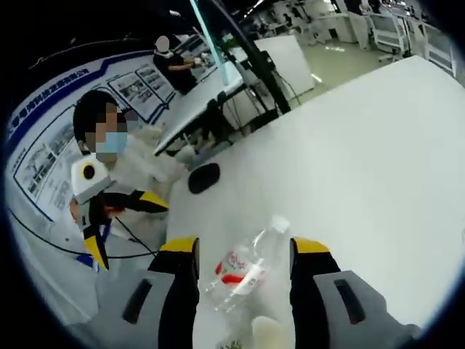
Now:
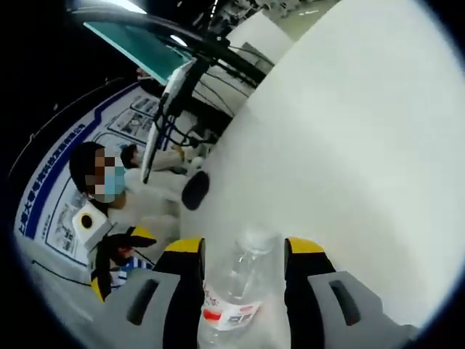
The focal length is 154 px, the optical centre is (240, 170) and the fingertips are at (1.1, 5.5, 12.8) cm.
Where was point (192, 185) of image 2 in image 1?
[202, 172]
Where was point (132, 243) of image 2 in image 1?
[135, 206]
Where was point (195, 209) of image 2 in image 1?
[198, 193]
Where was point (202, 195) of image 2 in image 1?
[210, 183]
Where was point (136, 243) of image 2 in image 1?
[141, 207]
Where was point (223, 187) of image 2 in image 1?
[232, 182]
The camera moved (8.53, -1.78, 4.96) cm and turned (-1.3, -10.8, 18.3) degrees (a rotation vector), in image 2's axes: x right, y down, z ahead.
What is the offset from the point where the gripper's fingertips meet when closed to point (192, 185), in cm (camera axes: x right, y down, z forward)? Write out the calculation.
In image 1: (202, 172)
Lens distortion: small
Corrected for the turn = (202, 172) rotated by (1.3, 10.8, -18.3) degrees = (233, 176)
Parallax in x = 233 - 192 = 41 px
Pixels from centre = 233 - 240 = -7 px
Depth = (focal length * move right - pixels from centre * move ahead) / parallax = (154 * 8.53 - (-7) * 4.96) / 41 = (1313.62 - (-34.72)) / 41 = 1348.34 / 41 = 32.9 cm
Right of the camera: about -10.6 cm
Down from the camera: about 3.5 cm
Offset = (right, down, depth) - fingertips = (-10.6, 3.5, 32.9) - (1.1, 5.5, 12.8) = (-11.7, -2.0, 20.1) cm
Is that point where the fingertips would close? no
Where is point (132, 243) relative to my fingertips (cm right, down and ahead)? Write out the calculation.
In image 1: (135, 206)
Lens distortion: too large to triangulate
Estimated depth: about 17.1 cm
Right of the camera: about -16.5 cm
Down from the camera: about 11.2 cm
Offset = (right, down, depth) - fingertips = (-16.5, 11.2, 17.1) - (1.1, 5.5, 12.8) = (-17.6, 5.7, 4.3) cm
Is that point where the fingertips would close? no
